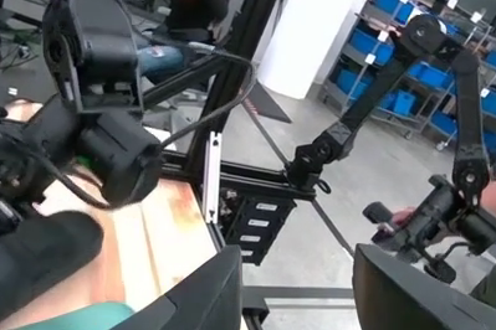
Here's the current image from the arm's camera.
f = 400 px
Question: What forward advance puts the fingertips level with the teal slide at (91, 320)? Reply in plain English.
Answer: Looking down the gripper's axis, the fingertips are behind the teal slide at (91, 320) by 22.9 cm.

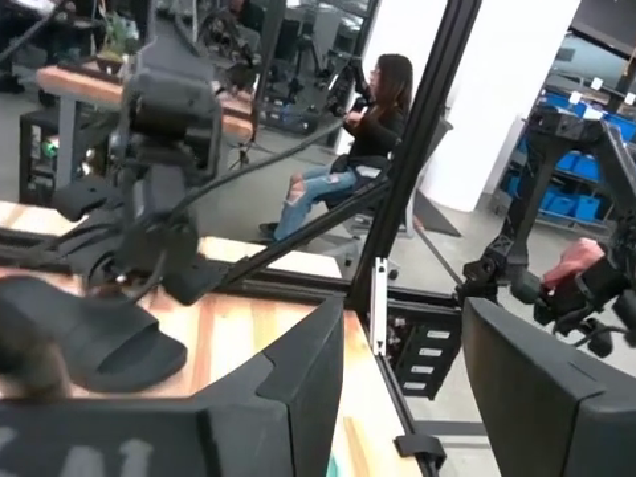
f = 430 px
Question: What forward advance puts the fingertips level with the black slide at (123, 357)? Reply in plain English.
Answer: Looking down the gripper's axis, the fingertips are behind the black slide at (123, 357) by 28.3 cm.

